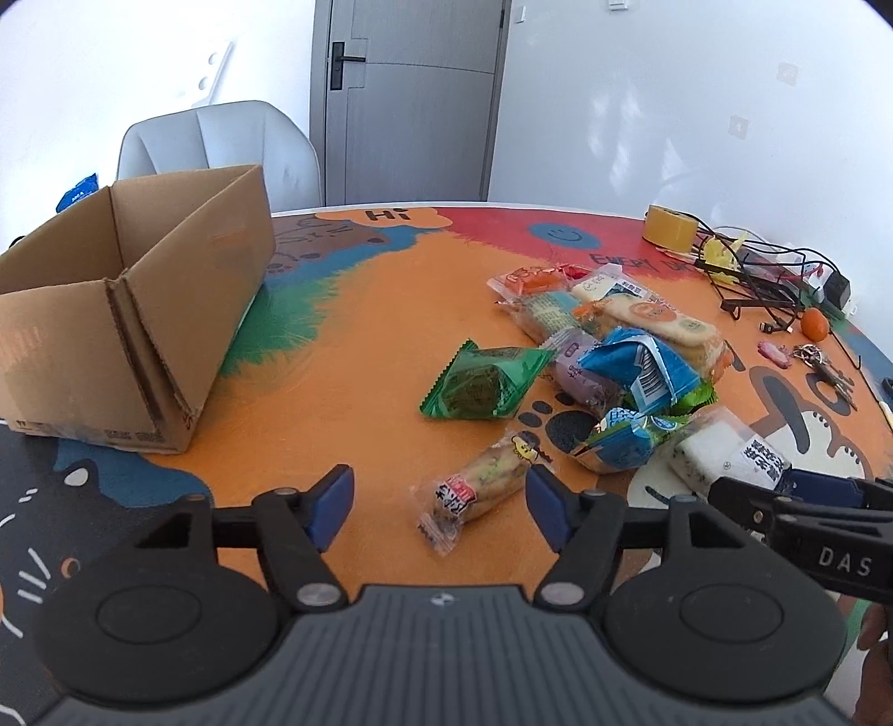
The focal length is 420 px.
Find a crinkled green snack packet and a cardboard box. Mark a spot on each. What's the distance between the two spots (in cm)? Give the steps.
Crinkled green snack packet: at (481, 384), depth ~ 20.0 cm
Cardboard box: at (125, 301), depth ~ 12.1 cm
Difference in the image plane ~ 14.2 cm
Depth difference = 20.0 - 12.1 = 7.9 cm
Distance = sqrt(difference in the image plane**2 + depth difference**2) = sqrt(14.2**2 + 7.9**2) = 16.2 cm
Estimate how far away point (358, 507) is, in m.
0.170
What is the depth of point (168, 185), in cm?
25.6
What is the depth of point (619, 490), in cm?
18.6
